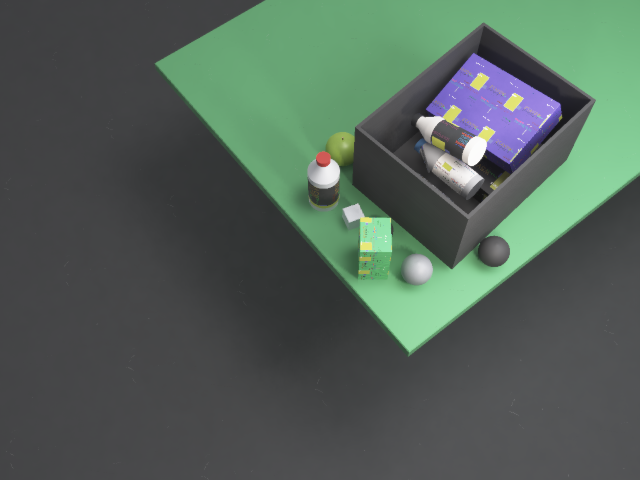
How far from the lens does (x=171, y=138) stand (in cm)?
256.9

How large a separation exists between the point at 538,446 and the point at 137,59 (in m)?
1.869

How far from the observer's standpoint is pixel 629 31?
6.326ft

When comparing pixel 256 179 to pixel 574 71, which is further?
pixel 574 71

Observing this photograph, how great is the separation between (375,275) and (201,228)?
0.956 meters

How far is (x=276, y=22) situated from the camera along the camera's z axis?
6.420 feet

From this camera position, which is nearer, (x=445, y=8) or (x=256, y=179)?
(x=256, y=179)

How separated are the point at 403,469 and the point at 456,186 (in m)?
0.886

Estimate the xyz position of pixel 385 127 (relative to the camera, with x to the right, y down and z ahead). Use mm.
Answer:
(141, -242, 1627)

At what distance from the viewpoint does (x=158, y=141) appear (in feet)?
8.413

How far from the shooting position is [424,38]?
192.5 cm

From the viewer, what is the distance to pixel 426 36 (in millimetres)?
1928

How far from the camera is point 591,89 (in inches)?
72.56

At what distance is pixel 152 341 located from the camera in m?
2.230

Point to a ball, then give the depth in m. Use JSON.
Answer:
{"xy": [416, 269], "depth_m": 1.553}

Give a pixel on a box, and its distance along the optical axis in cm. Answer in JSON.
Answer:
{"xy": [374, 248], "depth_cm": 150.0}

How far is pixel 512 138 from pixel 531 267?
0.849 metres

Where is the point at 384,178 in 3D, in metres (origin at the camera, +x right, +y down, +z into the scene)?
(0.135, -0.128, 1.580)

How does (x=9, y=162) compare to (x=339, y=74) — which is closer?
(x=339, y=74)
